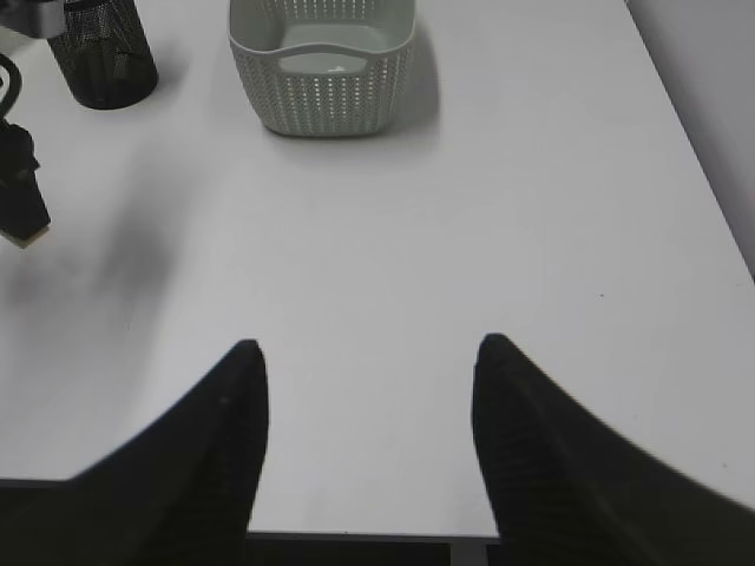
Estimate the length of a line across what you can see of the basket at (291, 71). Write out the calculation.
Real size ≈ 13.0 cm
Edges: (238, 68), (409, 68)
Apparent size = 409 - 238 = 171 px
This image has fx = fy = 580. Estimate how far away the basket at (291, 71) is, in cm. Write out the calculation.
Depth = focal length × real size / apparent size = 580 × 13.0 / 171 = 44.1 cm
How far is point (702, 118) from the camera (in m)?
0.503
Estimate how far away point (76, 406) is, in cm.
34.2
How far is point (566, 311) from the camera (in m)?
0.384
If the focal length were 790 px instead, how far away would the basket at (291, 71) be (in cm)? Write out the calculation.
Depth = focal length × real size / apparent size = 790 × 13.0 / 171 = 60.1 cm
